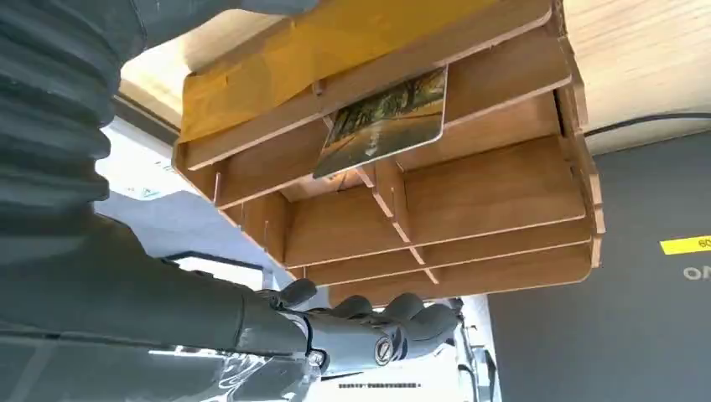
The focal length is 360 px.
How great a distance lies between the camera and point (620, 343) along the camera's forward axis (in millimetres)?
274

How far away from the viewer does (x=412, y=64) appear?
5.75 inches

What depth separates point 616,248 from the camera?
0.31 metres

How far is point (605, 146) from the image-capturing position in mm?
343

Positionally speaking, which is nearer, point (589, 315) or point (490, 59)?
point (490, 59)

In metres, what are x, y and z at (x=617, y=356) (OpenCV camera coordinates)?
(0.197, 0.115, 0.271)

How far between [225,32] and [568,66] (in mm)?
176

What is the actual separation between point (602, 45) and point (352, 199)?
0.19m

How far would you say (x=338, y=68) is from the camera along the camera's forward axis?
164mm

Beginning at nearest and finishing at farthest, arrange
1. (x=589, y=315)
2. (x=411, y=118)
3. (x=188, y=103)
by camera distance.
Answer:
(x=411, y=118) < (x=188, y=103) < (x=589, y=315)

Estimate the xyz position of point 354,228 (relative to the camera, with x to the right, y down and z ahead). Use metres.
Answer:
(-0.001, 0.017, 0.248)

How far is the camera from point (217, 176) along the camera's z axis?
229mm

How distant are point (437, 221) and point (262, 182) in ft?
0.35

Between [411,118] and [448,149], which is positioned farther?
[448,149]

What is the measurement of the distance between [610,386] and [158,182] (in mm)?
382

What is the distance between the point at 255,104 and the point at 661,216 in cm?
33.9

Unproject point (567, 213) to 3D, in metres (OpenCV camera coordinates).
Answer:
(0.111, 0.005, 0.190)

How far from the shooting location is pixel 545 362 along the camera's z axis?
0.938ft

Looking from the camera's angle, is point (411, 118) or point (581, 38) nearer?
point (411, 118)

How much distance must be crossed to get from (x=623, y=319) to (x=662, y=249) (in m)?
0.07

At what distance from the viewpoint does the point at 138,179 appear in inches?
11.45

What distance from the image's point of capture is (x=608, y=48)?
0.23 metres

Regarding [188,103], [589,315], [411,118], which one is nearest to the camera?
[411,118]
